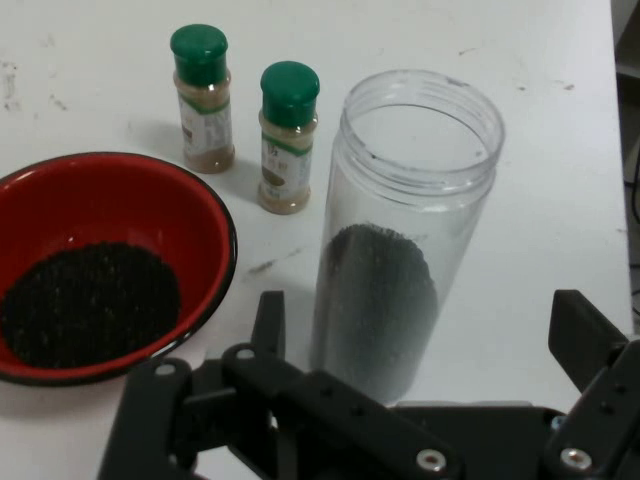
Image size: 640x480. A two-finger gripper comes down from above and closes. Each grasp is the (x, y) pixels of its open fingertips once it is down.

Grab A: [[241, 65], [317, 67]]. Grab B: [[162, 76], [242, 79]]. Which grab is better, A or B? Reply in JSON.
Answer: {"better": "B", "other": "misses"}

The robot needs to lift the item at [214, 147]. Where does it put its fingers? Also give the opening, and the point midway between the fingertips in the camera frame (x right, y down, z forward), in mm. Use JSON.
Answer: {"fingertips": [[157, 80], [246, 77]], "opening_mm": 59, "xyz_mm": [-80, -109, 411]}

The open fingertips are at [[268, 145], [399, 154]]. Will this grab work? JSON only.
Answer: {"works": false, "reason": "slips"}

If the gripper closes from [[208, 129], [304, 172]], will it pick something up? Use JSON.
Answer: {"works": false, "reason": "misses"}

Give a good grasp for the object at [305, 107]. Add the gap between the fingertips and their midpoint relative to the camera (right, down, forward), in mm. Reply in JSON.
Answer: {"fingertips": [[241, 116], [334, 121]], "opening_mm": 60, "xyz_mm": [-21, -78, 389]}

